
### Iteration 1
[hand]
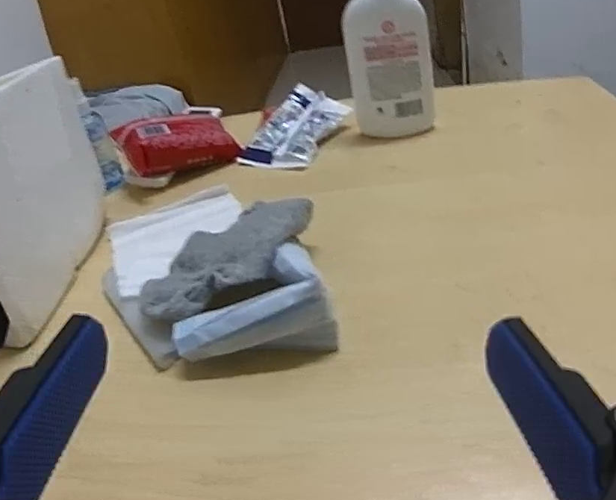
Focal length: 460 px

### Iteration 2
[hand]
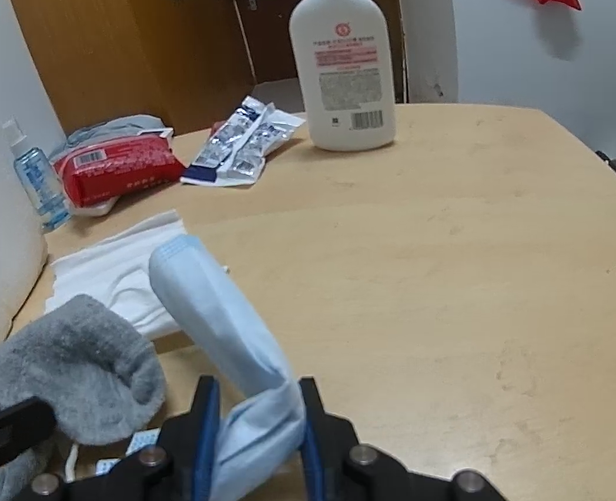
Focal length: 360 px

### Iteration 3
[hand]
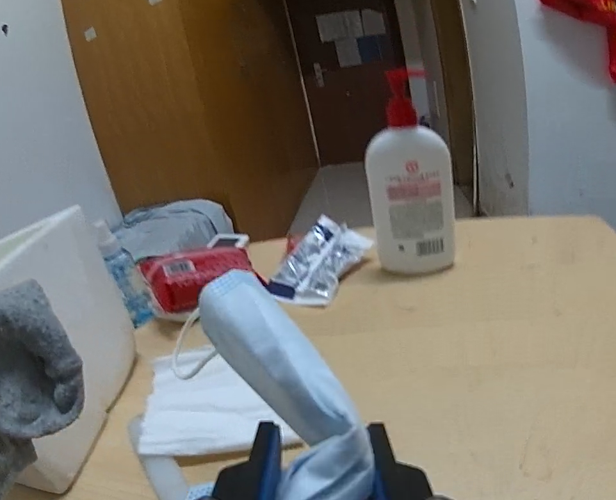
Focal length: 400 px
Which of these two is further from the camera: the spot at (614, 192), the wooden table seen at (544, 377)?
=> spot at (614, 192)
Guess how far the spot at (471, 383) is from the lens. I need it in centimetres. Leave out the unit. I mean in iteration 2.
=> 14.0
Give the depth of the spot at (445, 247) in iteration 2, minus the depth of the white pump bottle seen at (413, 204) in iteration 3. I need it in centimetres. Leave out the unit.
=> -14.7
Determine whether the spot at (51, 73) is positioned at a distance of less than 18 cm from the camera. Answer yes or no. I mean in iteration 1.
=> No.
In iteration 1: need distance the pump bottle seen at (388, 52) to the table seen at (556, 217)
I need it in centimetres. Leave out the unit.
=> 21.1
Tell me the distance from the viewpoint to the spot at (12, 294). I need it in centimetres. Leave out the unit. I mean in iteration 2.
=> 20.8
